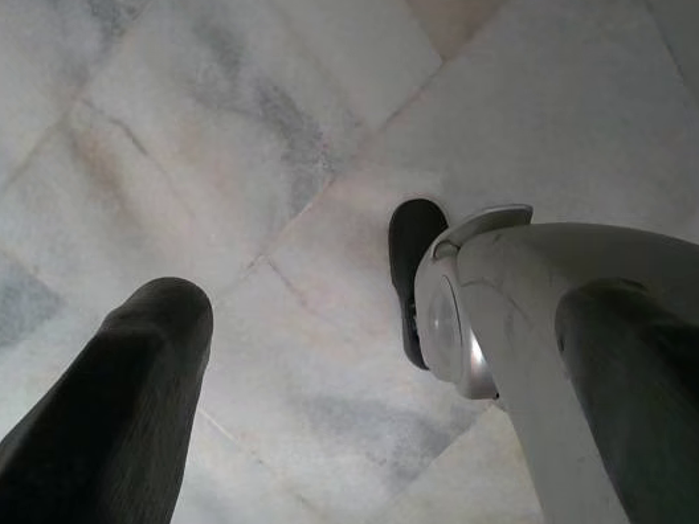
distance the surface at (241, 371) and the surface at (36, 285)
roughly 24.9 cm
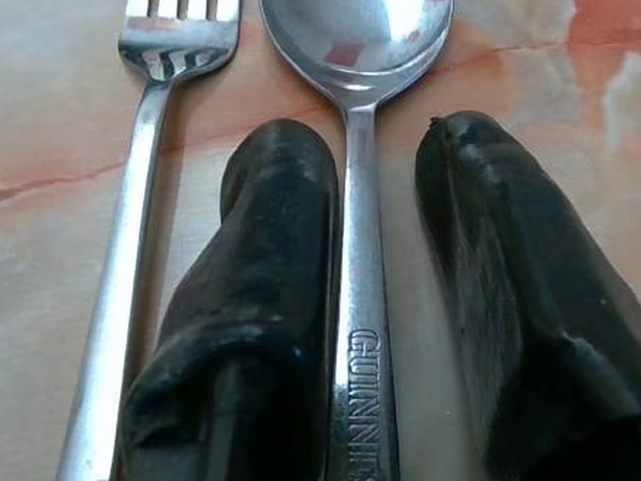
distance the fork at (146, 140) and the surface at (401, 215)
roughly 4.7 cm
